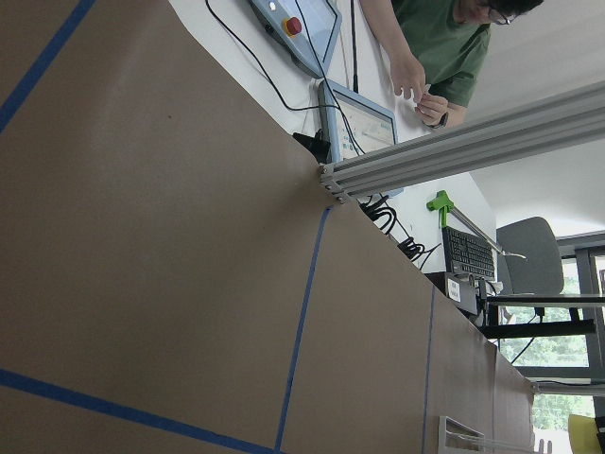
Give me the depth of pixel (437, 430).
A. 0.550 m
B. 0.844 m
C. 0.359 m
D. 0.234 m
B.
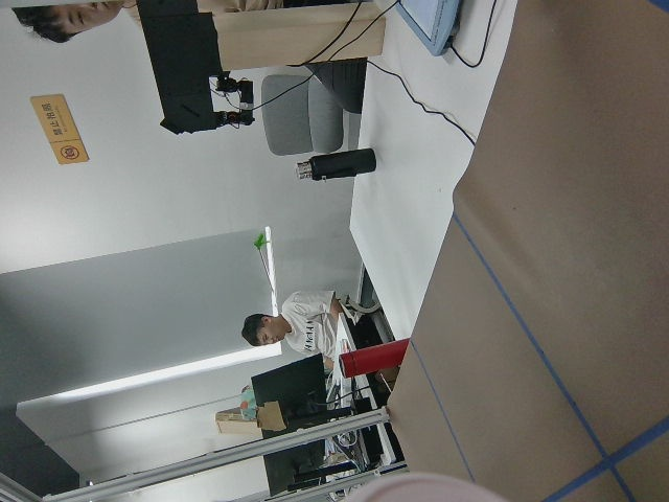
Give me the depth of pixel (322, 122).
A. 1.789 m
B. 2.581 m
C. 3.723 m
B.
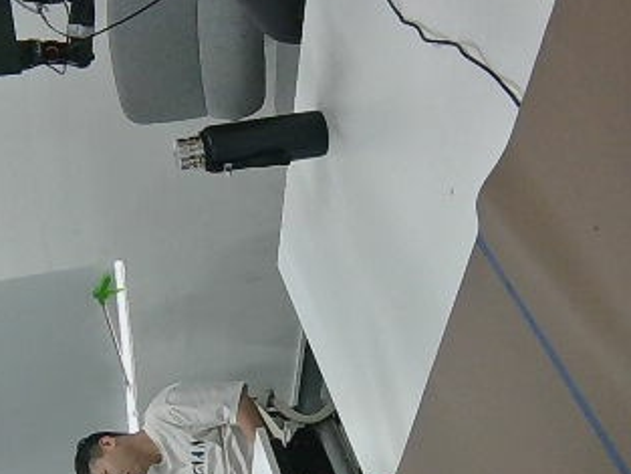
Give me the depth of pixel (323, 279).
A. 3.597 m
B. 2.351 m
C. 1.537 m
C.
